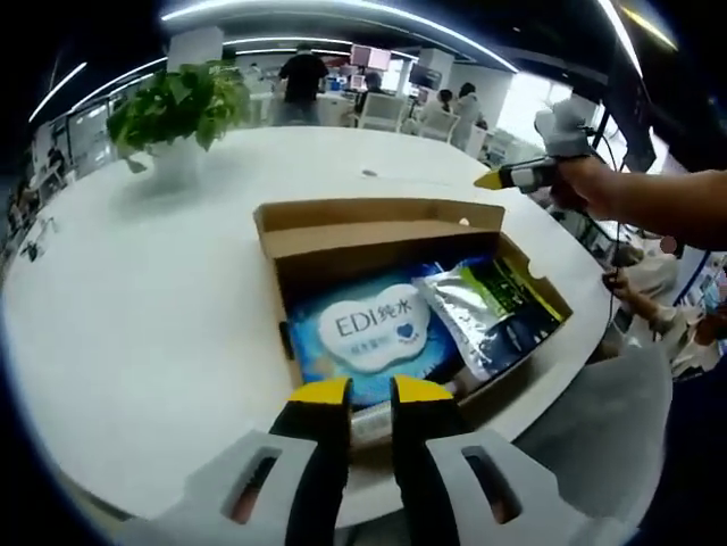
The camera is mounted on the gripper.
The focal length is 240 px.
Q: Along the viewing direction, how far away is the dark green pouch at (494, 307)? I need it in inches. Tell me briefly.
A: Somewhere near 8.6 inches.
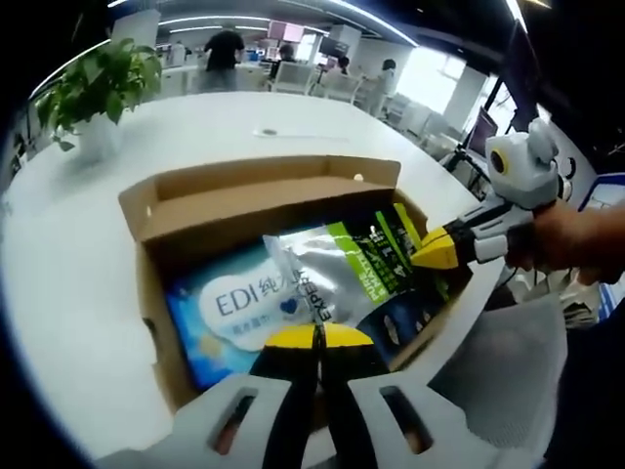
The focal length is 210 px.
Q: Along the viewing direction, how far away is the open cardboard shoe box at (256, 179)? I need it in inches. Tell me briefly.
A: Somewhere near 12.0 inches.
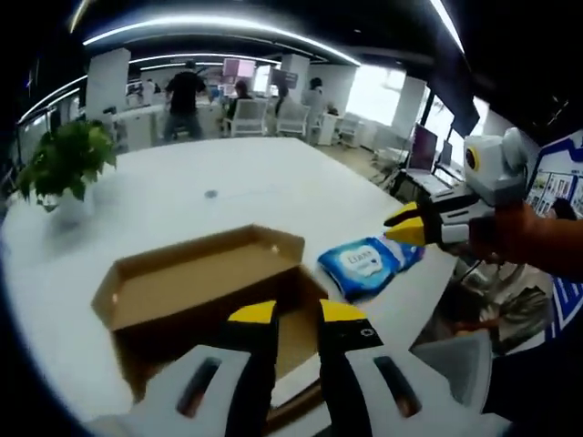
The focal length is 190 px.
Q: Along the viewing direction, how far away is the blue wet-wipe pack at (369, 264)? I need it in inches. Tell me briefly.
A: Somewhere near 14.8 inches.
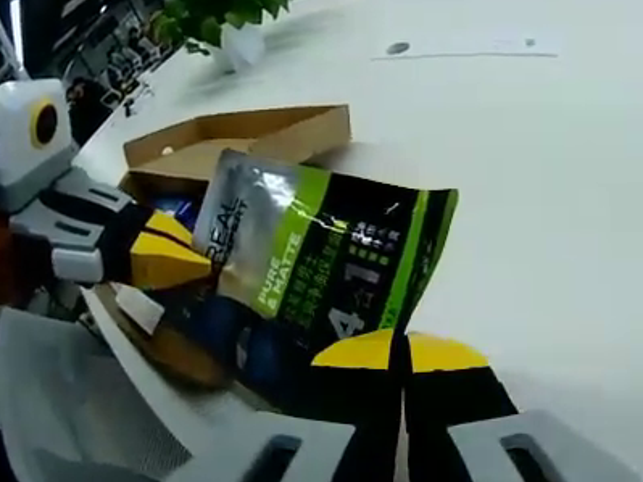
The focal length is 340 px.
Q: Along the viewing direction, how far away is the open cardboard shoe box at (229, 132)? I need it in inches. Tell me briefly.
A: Somewhere near 19.2 inches.
